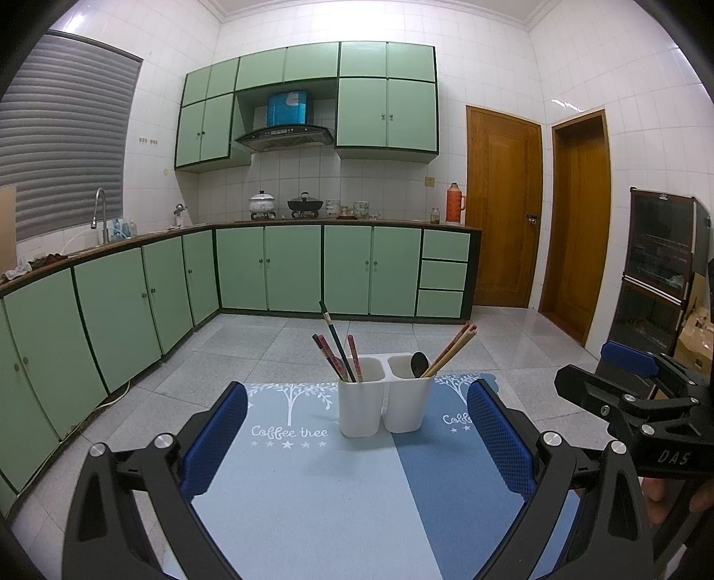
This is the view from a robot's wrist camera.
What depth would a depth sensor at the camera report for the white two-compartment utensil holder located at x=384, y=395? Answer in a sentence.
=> Along the camera's viewing axis, the white two-compartment utensil holder located at x=384, y=395 is 0.39 meters out.
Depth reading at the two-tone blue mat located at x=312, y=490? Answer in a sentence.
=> The two-tone blue mat located at x=312, y=490 sits 0.31 meters from the camera.
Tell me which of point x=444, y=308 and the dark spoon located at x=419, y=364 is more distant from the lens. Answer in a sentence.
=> Between the dark spoon located at x=419, y=364 and point x=444, y=308, the one that lies farther from the camera is point x=444, y=308.
